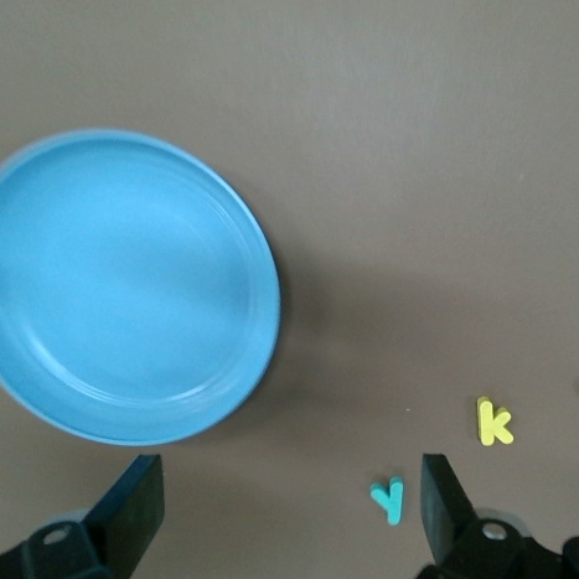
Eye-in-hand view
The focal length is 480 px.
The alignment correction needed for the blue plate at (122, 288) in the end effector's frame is twelve centimetres left and five centimetres up.
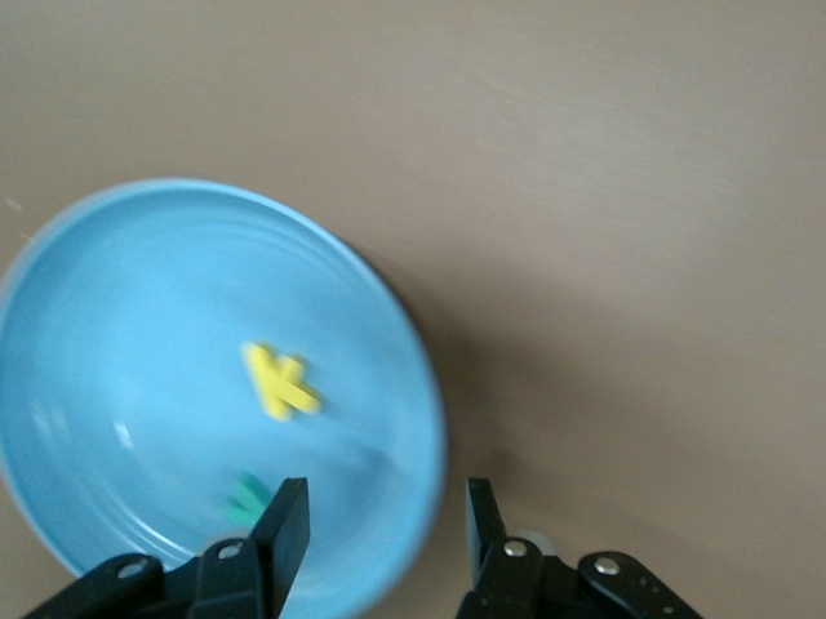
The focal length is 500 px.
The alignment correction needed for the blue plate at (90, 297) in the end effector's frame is thirteen centimetres left and seven centimetres up.
